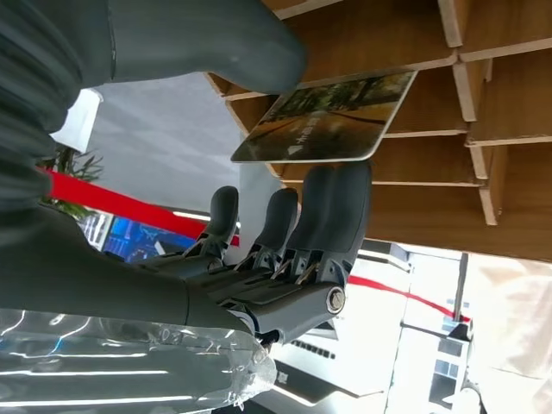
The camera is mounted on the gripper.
Query: Distance from the card at pixel (x=326, y=117) to pixel (x=303, y=117), in millimeters?
Result: 11 millimetres.
Query: Need depth of the card at pixel (x=326, y=117) from the camera. Answer in millimeters.
Result: 126 millimetres.
Query: If I'm looking through this camera, how far away is pixel (x=303, y=117), in millimeters?
Result: 134 millimetres.
Query: From the camera's viewpoint, is pixel (x=296, y=113) closer in than pixel (x=488, y=283)?
Result: Yes.
Query: Which is nearer to the camera, would you say: pixel (x=517, y=313) or pixel (x=535, y=184)?
Result: Pixel (x=535, y=184).
Query: How far away does pixel (x=384, y=26) sit from the point where this was shot, in millimeters?
Result: 129 millimetres.
Query: How far are pixel (x=296, y=113) and pixel (x=517, y=313) from each other, in millimeters?
Result: 443 millimetres.
Query: How far are pixel (x=384, y=26) and pixel (x=488, y=283) from each other, in millimeters?
Result: 434 millimetres.
